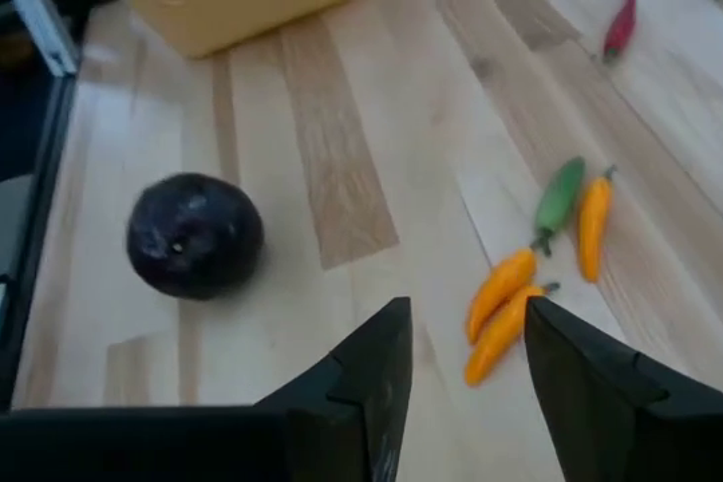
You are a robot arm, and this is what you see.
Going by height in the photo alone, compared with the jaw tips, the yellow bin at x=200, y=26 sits higher.
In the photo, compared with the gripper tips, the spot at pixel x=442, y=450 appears lower.
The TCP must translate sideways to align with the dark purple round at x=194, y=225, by 0.12 metres to the left.
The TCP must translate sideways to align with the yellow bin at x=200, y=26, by 0.19 metres to the left.
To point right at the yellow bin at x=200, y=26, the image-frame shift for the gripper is up.
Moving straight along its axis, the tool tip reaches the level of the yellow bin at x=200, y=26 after 0.29 metres.
